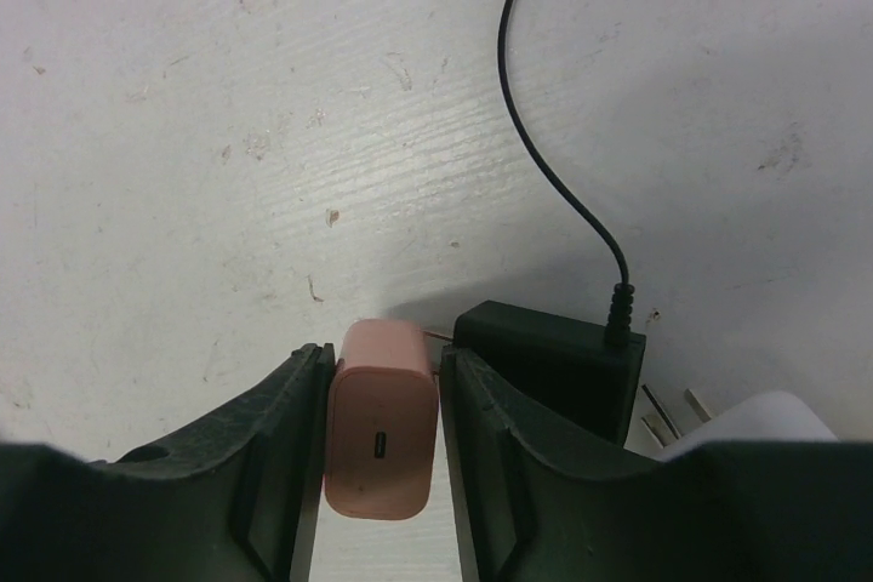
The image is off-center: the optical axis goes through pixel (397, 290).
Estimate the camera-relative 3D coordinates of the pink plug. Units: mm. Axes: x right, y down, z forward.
-4, 31, 127
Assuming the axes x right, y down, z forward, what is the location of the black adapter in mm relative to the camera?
40, 18, 140
